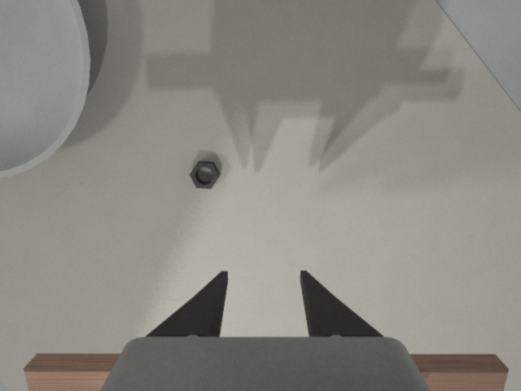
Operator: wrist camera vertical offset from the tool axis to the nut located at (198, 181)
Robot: 28 mm up
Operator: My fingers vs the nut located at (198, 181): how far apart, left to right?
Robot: 33 mm to the left
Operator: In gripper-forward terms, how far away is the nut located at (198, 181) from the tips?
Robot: 45 mm
